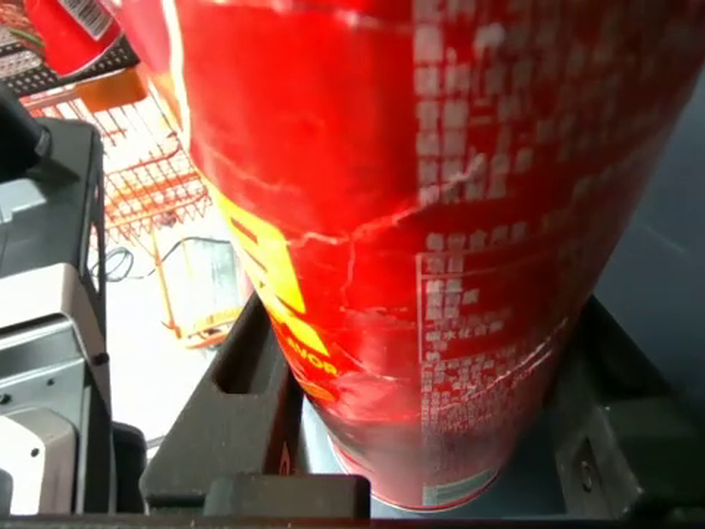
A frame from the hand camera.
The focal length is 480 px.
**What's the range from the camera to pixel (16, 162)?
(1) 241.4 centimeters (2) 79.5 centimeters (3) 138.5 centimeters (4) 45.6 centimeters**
4

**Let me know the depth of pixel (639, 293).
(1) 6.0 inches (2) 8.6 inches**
2

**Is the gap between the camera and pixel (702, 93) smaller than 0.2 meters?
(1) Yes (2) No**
2

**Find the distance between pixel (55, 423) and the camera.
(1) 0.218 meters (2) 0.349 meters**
2

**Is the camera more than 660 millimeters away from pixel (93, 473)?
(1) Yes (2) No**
2

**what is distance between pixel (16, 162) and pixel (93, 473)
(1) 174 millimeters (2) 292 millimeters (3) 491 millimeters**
2

